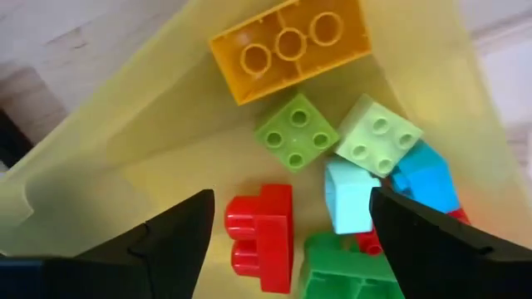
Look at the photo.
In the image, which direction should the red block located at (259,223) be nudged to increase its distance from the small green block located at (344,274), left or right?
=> Left.
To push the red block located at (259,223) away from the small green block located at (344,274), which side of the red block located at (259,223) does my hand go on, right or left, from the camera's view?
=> Right.
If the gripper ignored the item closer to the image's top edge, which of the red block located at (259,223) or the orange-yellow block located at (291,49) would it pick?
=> The red block.
